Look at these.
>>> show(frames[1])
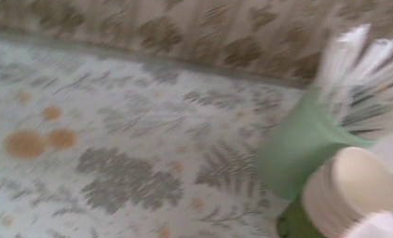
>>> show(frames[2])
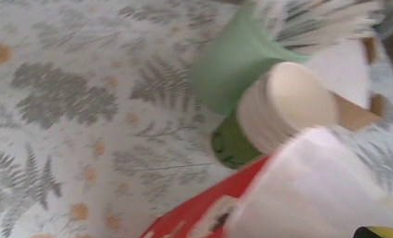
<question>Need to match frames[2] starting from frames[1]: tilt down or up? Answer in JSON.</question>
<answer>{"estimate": "down"}</answer>
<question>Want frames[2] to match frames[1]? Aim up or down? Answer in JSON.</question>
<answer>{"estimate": "up"}</answer>
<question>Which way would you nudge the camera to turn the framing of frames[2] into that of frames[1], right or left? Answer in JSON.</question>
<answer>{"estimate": "left"}</answer>
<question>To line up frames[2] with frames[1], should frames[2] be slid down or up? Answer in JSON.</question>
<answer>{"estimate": "down"}</answer>
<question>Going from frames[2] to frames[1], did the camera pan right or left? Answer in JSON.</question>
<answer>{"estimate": "left"}</answer>
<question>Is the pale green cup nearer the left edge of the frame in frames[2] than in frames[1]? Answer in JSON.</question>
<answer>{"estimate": "yes"}</answer>
